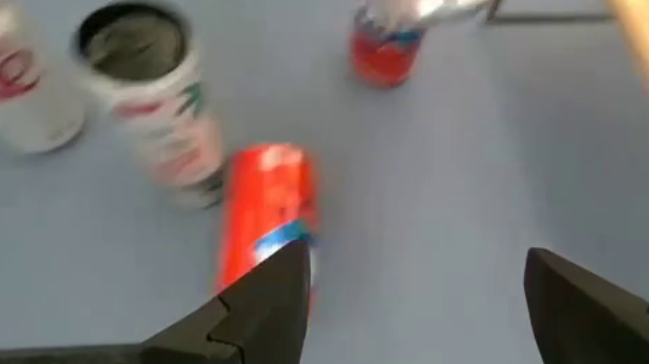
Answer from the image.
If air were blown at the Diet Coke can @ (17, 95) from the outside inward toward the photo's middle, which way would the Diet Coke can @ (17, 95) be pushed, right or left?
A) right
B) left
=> A)
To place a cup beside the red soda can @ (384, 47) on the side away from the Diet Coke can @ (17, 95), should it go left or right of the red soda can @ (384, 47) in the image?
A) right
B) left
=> A)
